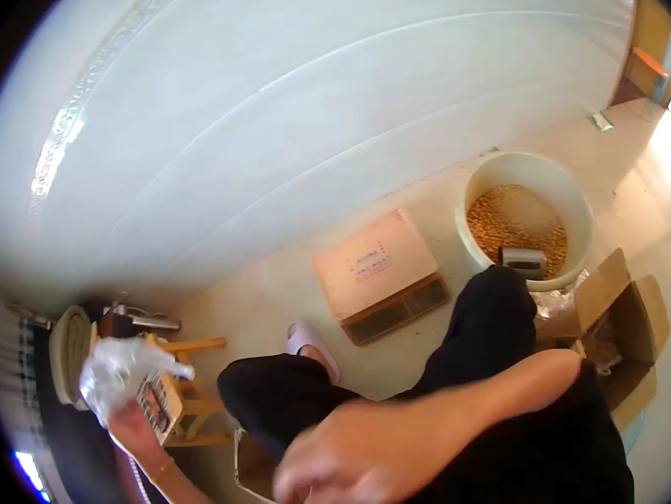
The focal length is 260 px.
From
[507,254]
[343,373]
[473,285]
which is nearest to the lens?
[473,285]

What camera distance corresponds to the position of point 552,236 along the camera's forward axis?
48.9cm

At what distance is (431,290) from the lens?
0.699m

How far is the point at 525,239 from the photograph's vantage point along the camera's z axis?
0.549 metres

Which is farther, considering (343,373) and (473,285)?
(343,373)

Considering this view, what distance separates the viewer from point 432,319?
0.721m

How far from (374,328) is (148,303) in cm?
116.7

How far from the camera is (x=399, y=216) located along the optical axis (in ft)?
2.448

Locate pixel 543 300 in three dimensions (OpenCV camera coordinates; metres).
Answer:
(0.616, 0.142, 0.579)

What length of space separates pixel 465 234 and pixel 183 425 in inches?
41.94

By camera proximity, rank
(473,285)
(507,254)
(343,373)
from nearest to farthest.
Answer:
(473,285) → (507,254) → (343,373)

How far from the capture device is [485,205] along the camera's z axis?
0.606 meters

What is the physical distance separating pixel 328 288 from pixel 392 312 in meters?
0.202

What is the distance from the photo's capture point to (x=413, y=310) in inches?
28.29

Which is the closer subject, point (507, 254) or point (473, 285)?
point (473, 285)

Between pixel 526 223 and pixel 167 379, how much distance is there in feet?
3.601

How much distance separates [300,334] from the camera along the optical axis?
823 mm

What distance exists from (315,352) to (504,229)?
660 mm

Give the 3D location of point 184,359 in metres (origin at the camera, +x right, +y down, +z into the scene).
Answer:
(-0.573, 0.388, 0.790)

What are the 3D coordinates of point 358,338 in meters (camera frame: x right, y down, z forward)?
(0.067, 0.264, 0.762)

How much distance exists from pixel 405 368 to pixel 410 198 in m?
0.607

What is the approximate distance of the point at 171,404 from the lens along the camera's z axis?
0.542 m

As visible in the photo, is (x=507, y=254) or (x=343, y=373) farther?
(x=343, y=373)
